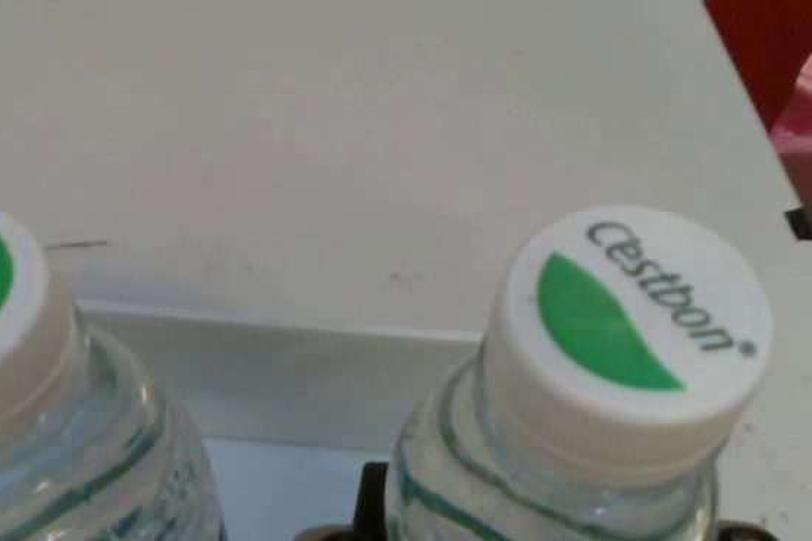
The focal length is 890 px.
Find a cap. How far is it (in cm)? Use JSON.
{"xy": [630, 331], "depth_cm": 11.5}
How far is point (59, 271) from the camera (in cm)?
36.8
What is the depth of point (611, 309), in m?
0.117
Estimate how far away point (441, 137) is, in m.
0.405
